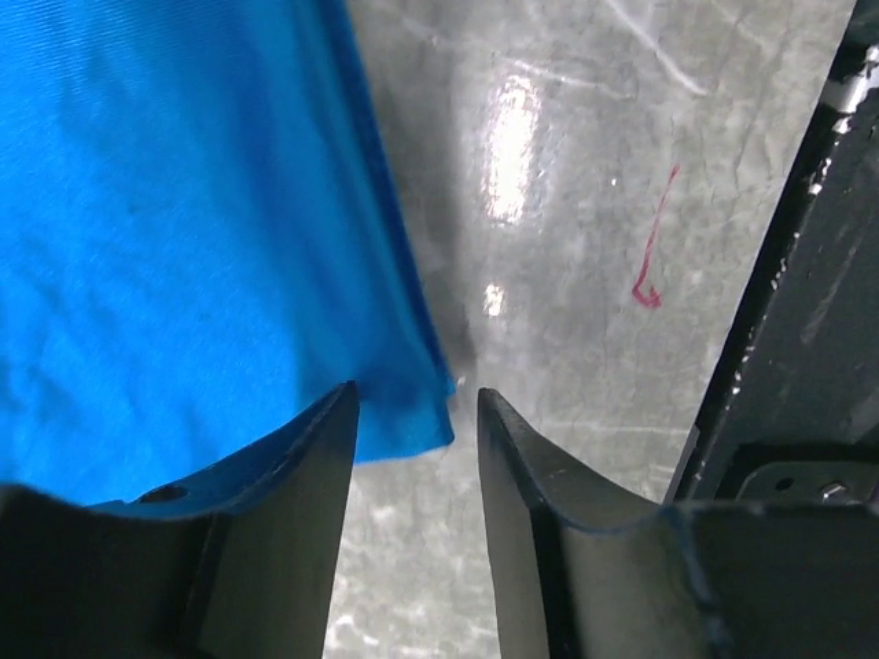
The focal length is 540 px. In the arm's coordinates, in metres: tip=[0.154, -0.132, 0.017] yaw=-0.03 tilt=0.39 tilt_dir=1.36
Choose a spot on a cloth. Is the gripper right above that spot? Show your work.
Cloth: pixel (209, 268)
Going straight down, the gripper lands at: (415, 381)
Offset right in the picture ≈ -0.052 m
Offset up in the picture ≈ 0.035 m
Picture right, in the arm's axes = (cos(yaw), sin(yaw)) = (cos(-0.03), sin(-0.03)) = (1.000, -0.030)
Picture up, in the arm's axes = (-sin(yaw), cos(yaw)) = (0.030, 1.000)
Move = offset right * picture right + offset up * picture up = -0.052 * (1.000, -0.030) + 0.035 * (0.030, 1.000) = (-0.051, 0.037) m
Goal = tip + move = (0.154, -0.132) + (-0.051, 0.037) = (0.103, -0.095) m
Length of the move = sqrt((-0.051)^2 + 0.037^2) = 0.063 m
Lined up (within 0.02 m)? 0.063 >= 0.02, so no
